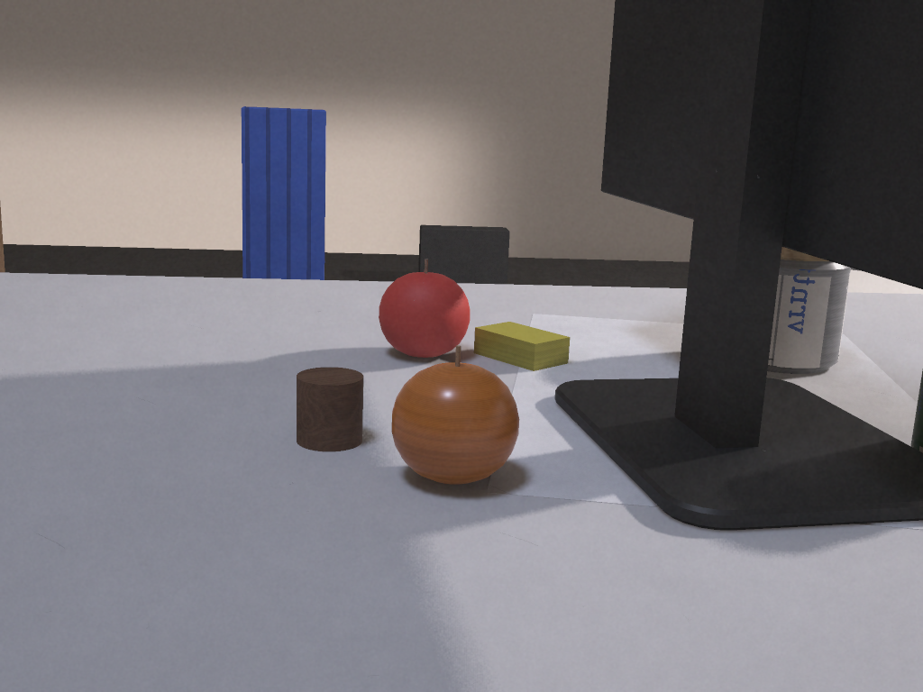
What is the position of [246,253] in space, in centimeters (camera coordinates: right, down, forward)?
(-56.9, -24.5, 271.4)

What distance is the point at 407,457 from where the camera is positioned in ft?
1.631

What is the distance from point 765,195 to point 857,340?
1.309 ft

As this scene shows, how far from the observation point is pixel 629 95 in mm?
739

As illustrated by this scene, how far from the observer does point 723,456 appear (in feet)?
1.770

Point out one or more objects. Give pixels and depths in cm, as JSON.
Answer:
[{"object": "cylinder", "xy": [329, 409], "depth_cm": 54.5}]

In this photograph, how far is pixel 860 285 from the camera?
205.0cm

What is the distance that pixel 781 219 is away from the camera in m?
0.526

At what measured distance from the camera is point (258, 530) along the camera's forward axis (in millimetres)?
451

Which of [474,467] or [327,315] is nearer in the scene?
[474,467]

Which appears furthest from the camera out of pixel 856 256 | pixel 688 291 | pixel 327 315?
pixel 327 315

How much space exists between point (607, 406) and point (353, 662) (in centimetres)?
30.3

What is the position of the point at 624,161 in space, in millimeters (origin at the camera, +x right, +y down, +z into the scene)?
(119, -135, 750)

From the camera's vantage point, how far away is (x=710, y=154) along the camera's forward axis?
554 mm

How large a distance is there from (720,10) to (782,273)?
245mm

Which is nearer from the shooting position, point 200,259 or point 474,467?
point 474,467

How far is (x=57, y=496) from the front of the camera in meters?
0.477

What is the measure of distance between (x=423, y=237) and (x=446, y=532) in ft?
11.667
